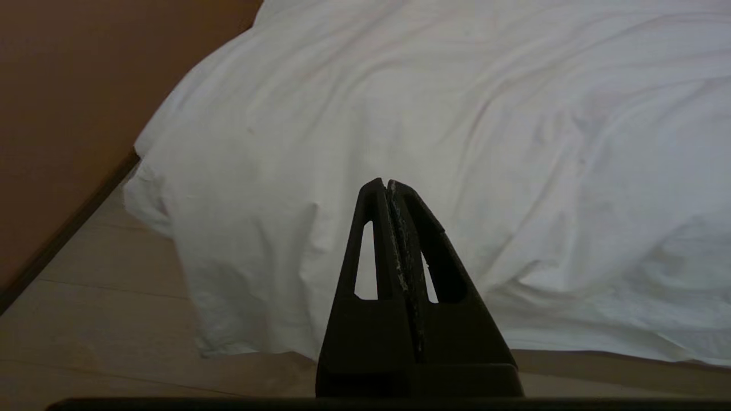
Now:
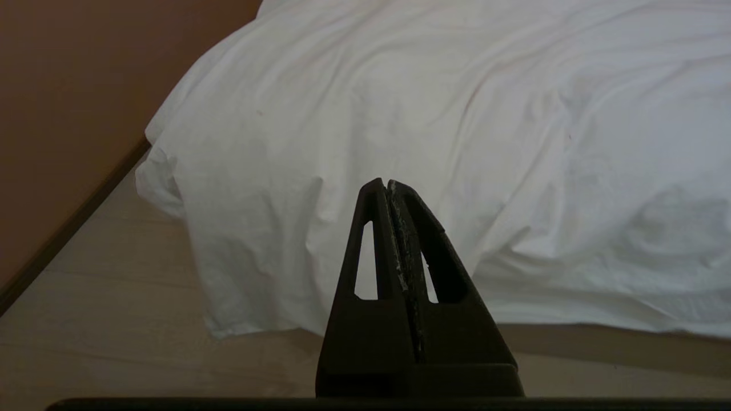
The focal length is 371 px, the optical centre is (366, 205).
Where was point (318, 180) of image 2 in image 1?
[313, 206]
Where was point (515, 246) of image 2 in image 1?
[523, 279]
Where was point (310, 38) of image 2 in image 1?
[307, 51]
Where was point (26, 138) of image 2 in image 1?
[17, 145]
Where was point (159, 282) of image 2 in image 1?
[152, 294]
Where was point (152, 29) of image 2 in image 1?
[150, 33]
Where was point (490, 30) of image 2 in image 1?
[497, 44]
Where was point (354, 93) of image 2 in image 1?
[353, 113]
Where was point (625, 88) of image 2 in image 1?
[642, 108]
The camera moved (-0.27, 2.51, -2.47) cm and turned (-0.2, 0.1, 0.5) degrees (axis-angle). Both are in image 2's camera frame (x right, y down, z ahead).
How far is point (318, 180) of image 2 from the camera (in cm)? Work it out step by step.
Same point in image 1: (313, 206)
Lens distortion: small
Without the rotation = (313, 206) rotated by (0.2, -0.1, -0.5) degrees = (312, 205)
Parallax in y = 205 - 180 = 25 px
Pixels from centre = 205 - 205 = 0 px
Depth = (focal length × move down - pixels from centre × move ahead) / parallax = (371 × 2.51 - 0 × (-2.47)) / 25 = (931.21 - 0) / 25 = 931.21 / 25 = 37.2 cm
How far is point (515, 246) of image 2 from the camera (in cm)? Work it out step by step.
Same point in image 1: (523, 279)
Lens distortion: small
Without the rotation = (523, 279) rotated by (0.2, -0.1, -0.5) degrees = (523, 276)
Parallax in y = 276 - 246 = 30 px
Pixels from centre = 276 - 205 = 71 px
Depth = (focal length × move down - pixels from centre × move ahead) / parallax = (371 × 2.51 - 71 × (-2.47)) / 30 = (931.21 - (-175.37)) / 30 = 1106.58 / 30 = 36.9 cm
